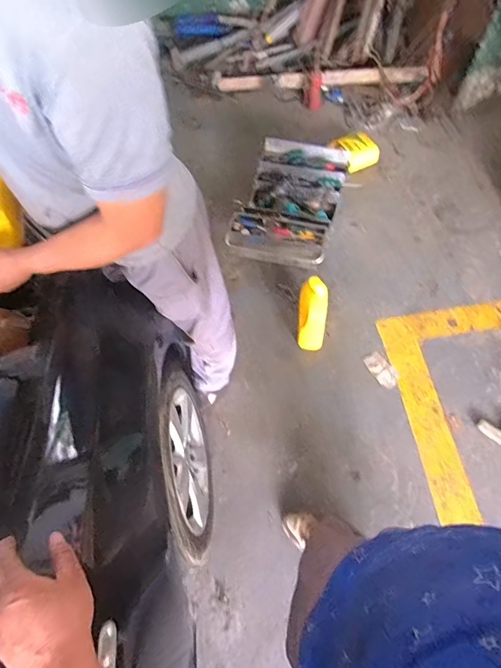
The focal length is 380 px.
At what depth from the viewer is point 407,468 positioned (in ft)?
4.26

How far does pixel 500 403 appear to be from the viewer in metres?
1.37

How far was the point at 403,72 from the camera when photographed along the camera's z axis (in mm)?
2008

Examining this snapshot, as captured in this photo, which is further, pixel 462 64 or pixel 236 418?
pixel 462 64

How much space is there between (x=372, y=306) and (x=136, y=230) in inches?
49.53

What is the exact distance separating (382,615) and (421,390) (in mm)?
1233

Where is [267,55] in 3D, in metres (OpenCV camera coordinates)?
(0.101, -1.680, 2.304)

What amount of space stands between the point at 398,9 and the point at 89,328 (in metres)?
2.20

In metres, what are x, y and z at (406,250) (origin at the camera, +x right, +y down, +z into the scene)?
(0.693, -0.370, 1.698)

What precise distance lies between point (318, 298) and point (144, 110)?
3.237 feet

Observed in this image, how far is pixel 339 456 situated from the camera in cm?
134.3

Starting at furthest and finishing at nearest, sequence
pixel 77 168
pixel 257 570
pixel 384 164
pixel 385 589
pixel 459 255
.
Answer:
1. pixel 384 164
2. pixel 459 255
3. pixel 257 570
4. pixel 77 168
5. pixel 385 589

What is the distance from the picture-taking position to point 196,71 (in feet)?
7.64

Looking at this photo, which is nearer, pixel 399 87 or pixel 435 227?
pixel 435 227

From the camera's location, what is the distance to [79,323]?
0.82 m

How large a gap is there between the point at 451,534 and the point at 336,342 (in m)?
1.19

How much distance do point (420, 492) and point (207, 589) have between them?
0.75 metres

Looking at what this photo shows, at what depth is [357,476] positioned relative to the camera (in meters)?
1.31

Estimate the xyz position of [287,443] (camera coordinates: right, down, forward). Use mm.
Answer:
(135, 396, 1378)

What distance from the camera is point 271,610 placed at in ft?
3.85

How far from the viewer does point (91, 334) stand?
2.725ft

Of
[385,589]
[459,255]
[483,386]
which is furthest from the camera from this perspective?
[459,255]

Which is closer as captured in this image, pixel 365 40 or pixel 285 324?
pixel 285 324
